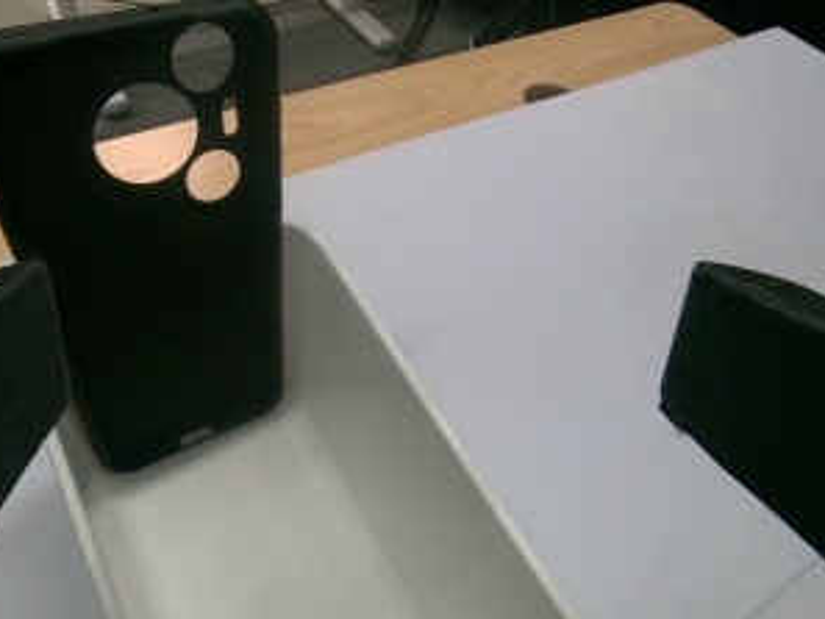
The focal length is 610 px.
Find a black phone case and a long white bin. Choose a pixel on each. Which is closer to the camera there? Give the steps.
Black phone case: pixel (162, 259), depth: about 18.2 cm
Long white bin: pixel (306, 548), depth: about 23.1 cm
Comparison: 18.2 < 23.1
Answer: black phone case
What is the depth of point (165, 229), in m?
0.177
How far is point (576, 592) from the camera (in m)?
0.234
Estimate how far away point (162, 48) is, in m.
0.143
